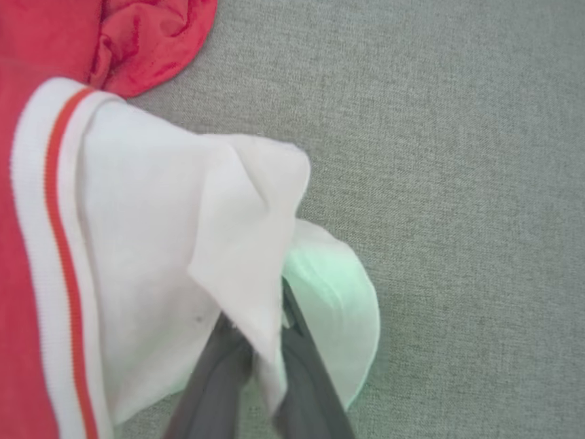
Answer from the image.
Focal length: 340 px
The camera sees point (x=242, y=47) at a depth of 170 millimetres.
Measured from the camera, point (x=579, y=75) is 209 millimetres away.
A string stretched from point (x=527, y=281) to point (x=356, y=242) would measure 86 millimetres.
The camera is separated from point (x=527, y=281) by 166 millimetres.
